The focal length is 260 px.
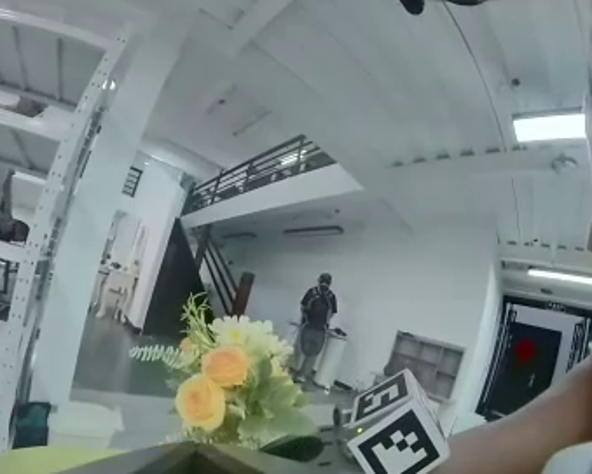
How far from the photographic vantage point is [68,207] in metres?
0.987

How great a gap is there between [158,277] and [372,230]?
10.615 feet

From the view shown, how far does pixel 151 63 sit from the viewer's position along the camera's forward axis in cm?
132.5

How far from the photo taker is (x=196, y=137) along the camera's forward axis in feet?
20.702

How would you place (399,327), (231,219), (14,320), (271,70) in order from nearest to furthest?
(14,320), (271,70), (399,327), (231,219)

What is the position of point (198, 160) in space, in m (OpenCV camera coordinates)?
(-2.531, -2.201, 6.996)

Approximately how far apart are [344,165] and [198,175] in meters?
5.292

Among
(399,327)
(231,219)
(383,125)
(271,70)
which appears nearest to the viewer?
(271,70)

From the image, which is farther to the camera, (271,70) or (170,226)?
(170,226)

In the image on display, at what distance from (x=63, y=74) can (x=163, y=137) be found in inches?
242.94

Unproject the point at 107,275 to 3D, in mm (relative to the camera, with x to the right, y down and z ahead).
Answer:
(-2634, 444, 3077)

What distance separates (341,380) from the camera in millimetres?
3534

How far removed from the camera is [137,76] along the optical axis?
4.124ft

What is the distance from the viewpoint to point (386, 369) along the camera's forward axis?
325.0cm

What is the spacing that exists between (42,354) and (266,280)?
449.5 cm

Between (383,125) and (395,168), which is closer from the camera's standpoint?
(383,125)

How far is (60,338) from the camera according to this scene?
844 mm

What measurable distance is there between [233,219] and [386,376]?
148.43 inches

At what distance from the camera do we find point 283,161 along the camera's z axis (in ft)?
16.415

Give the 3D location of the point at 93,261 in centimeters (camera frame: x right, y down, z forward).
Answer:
(-95.5, 7.4, 101.9)

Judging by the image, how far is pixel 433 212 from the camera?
356.8cm

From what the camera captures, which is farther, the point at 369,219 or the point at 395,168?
the point at 369,219

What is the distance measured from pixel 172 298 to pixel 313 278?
2449 mm
